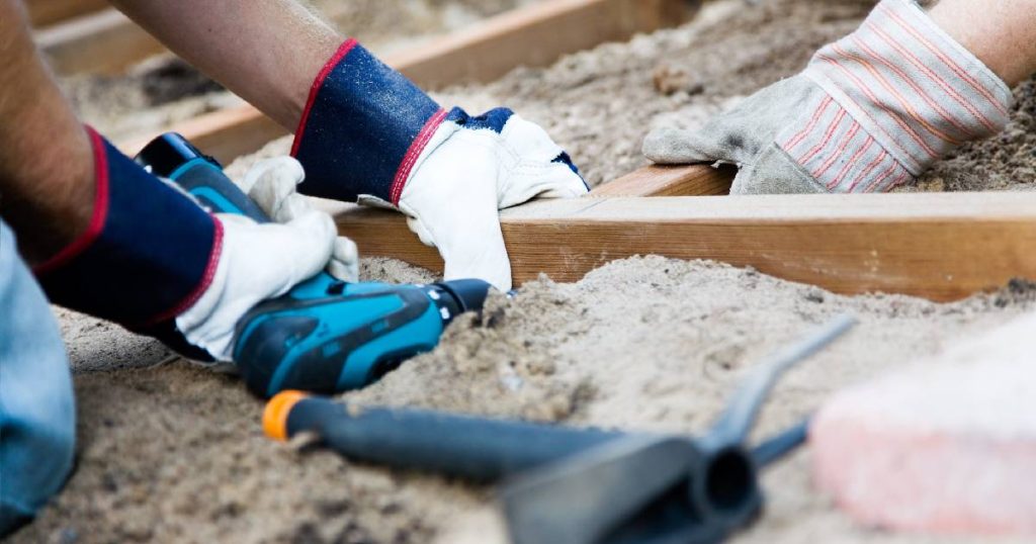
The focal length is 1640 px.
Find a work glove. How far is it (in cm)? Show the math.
Position in the image: (184, 255)
Edges: (35, 270), (334, 249)
Size in the image = √((334 − 35)² + (270 − 249)²) = 300 px
Real size ≈ 16.4 cm
Depth = focal length × real size / size in the image = 1640 × 16.4 / 300 = 89.7 cm
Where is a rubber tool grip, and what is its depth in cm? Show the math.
Position in the image: (428, 438)
Edges: (263, 420), (627, 435)
Size in the image = √((627 − 263)² + (435 − 420)²) = 364 px
Real size ≈ 17.0 cm
Depth = focal length × real size / size in the image = 1640 × 17.0 / 364 = 76.6 cm
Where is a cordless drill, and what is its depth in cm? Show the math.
Position in the image: (318, 306)
Edges: (138, 161), (402, 360)
Size in the image = √((402 − 138)² + (360 − 161)²) = 331 px
Real size ≈ 18.2 cm
Depth = focal length × real size / size in the image = 1640 × 18.2 / 331 = 90.2 cm
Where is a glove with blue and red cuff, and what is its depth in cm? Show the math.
Position in the image: (427, 160)
Edges: (307, 106), (585, 193)
Size in the image = √((585 − 307)² + (193 − 106)²) = 291 px
Real size ≈ 18.7 cm
Depth = focal length × real size / size in the image = 1640 × 18.7 / 291 = 105.4 cm
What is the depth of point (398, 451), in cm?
77.2
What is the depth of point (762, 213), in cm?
94.1
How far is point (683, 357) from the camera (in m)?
0.849
